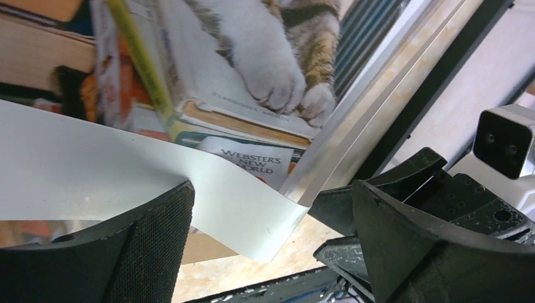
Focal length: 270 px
How far is the thin white strip at <84, 170> from my fingertips?
A: 87 mm B: 18 mm C: 40 mm D: 190 mm
-> A: 87 mm
